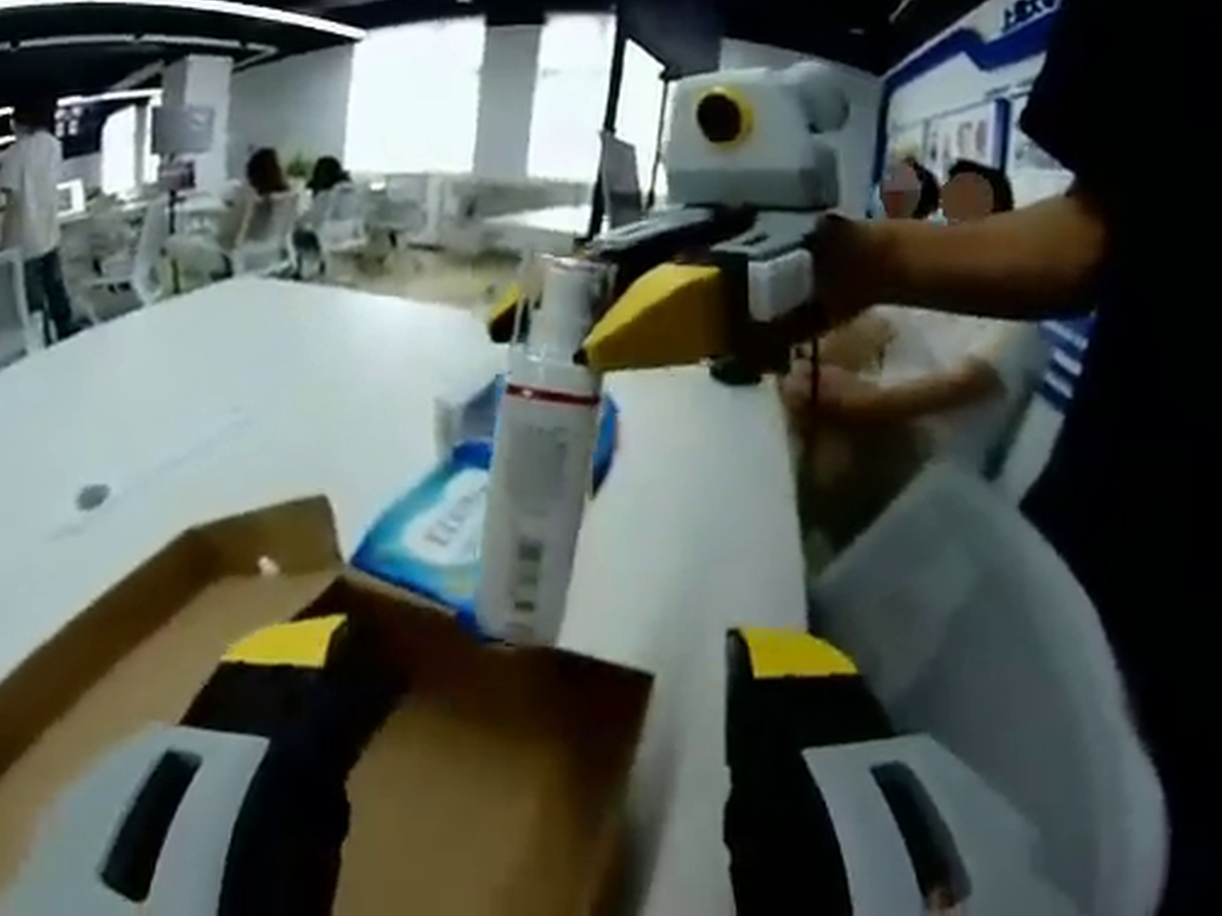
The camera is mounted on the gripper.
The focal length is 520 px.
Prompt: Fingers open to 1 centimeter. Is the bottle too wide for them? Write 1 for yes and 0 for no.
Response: 1

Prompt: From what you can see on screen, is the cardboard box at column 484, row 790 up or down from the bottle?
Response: Down.

